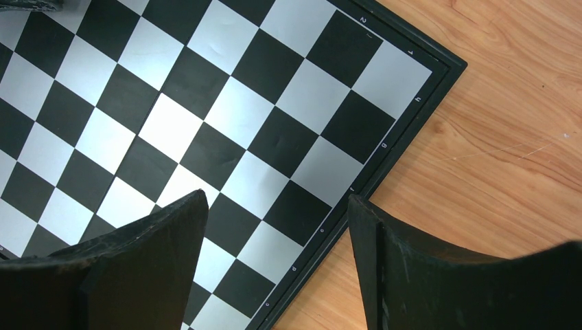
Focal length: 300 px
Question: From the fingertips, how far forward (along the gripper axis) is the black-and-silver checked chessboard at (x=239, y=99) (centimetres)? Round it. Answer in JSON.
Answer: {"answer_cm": 8}

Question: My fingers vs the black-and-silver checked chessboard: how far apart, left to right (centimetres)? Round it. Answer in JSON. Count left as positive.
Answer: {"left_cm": 3}

